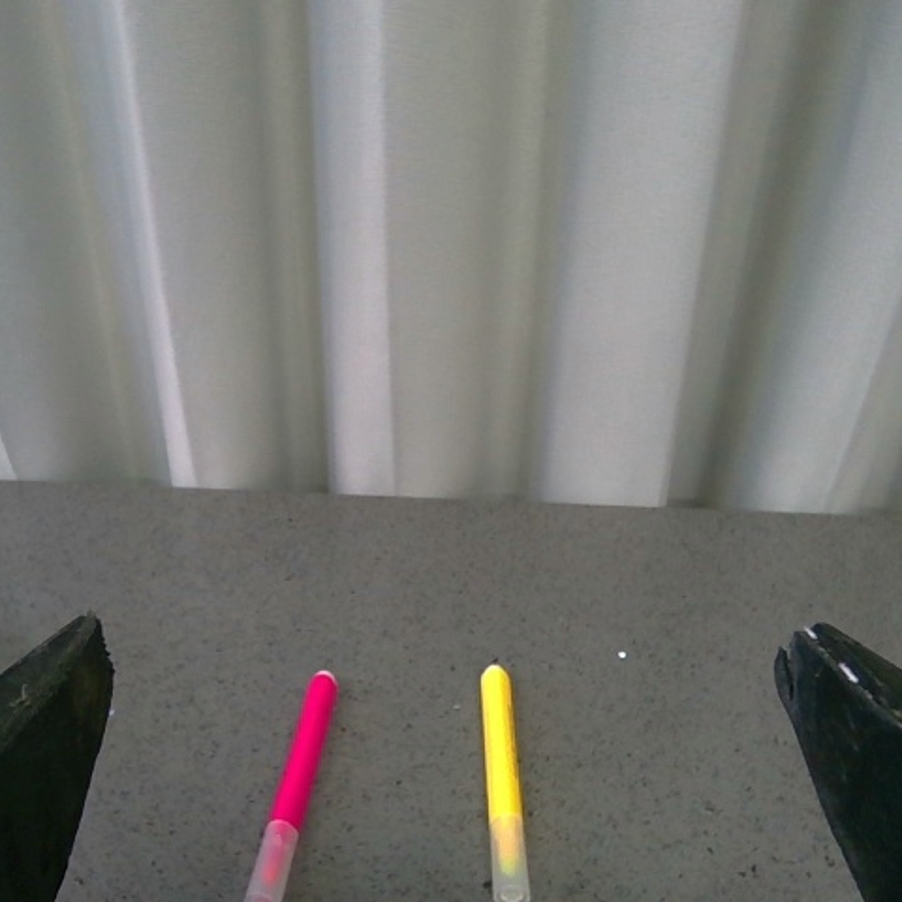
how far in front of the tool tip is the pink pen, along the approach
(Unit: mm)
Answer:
146
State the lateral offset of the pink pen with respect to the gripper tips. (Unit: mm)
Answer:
50 to the left
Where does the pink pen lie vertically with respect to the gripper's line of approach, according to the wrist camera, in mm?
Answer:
252 down
